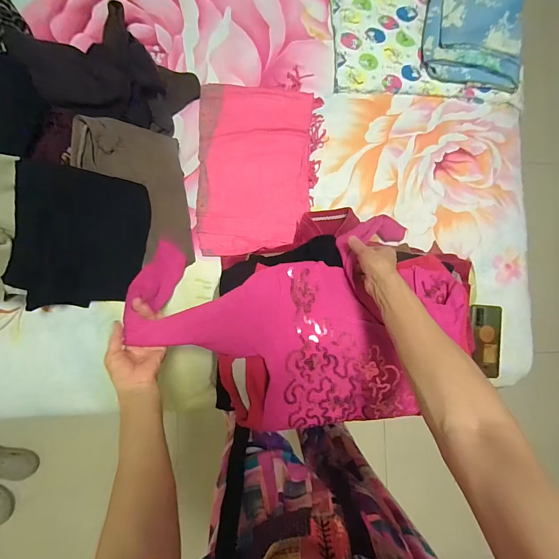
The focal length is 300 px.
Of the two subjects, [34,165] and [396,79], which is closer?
[34,165]

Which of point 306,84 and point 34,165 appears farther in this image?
point 306,84

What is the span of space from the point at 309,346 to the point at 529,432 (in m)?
1.572

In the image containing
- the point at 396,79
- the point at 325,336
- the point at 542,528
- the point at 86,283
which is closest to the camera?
the point at 542,528

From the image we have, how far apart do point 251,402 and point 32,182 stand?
523 millimetres

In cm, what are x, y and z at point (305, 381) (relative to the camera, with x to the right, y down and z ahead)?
(4.4, 17.3, 50.9)

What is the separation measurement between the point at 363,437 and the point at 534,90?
172.3 cm

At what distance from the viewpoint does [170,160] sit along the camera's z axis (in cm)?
61.5

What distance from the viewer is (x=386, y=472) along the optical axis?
3.841 feet

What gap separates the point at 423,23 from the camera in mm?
659

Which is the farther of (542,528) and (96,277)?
(96,277)

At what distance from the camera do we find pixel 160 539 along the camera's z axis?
29.5 centimetres

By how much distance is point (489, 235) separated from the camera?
2.249ft

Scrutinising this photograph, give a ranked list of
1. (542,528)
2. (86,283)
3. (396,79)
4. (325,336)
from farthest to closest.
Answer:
(396,79), (86,283), (325,336), (542,528)

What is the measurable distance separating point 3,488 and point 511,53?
1.964m

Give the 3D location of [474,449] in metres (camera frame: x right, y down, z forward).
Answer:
(0.170, 0.148, 0.261)

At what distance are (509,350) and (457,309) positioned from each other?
30.5cm

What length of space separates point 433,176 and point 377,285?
40.5 cm

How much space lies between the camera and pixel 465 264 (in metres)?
0.652

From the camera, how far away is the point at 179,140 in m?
0.647

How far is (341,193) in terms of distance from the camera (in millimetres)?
664

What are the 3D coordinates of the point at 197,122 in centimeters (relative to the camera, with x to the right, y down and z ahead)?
(-17.6, -33.8, 64.7)

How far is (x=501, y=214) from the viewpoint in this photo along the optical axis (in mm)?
694
